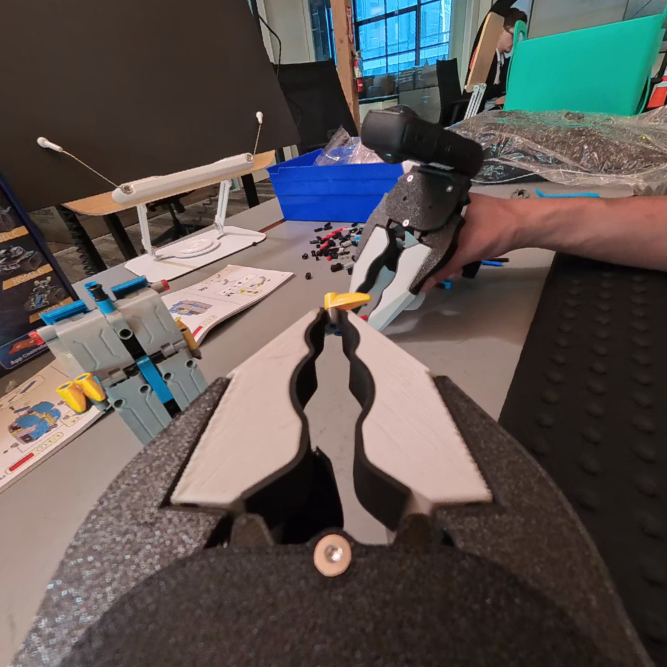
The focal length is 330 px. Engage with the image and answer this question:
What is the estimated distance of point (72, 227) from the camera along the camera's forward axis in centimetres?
162.6

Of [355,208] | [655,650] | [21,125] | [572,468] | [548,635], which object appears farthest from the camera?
[355,208]

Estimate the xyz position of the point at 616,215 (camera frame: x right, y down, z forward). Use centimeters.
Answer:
(26.9, -11.1, 31.1)

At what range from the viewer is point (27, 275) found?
0.357 m

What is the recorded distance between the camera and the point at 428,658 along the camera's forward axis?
1.57 inches

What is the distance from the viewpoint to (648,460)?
170mm

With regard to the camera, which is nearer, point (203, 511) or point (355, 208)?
point (203, 511)

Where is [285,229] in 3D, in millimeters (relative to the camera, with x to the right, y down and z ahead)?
(-94, -202, 652)

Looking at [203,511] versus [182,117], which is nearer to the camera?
[203,511]

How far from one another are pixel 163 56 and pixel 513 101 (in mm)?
1240

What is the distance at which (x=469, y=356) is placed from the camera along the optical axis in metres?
0.285

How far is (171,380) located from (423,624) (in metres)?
0.221

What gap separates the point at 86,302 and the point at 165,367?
0.383 metres

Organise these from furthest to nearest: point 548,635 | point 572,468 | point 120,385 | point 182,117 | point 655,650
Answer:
point 182,117 → point 120,385 → point 572,468 → point 655,650 → point 548,635

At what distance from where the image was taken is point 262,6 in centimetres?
437.1

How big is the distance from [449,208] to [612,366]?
168mm

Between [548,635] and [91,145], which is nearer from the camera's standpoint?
[548,635]

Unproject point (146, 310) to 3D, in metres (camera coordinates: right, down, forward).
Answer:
(-0.116, -0.014, 0.205)

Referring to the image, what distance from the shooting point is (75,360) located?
0.630 ft

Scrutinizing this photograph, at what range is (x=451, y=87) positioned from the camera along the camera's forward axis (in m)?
3.088

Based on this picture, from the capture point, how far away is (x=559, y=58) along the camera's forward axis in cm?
106.3

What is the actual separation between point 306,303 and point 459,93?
379.7 centimetres

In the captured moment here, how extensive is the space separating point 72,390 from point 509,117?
37.52 inches
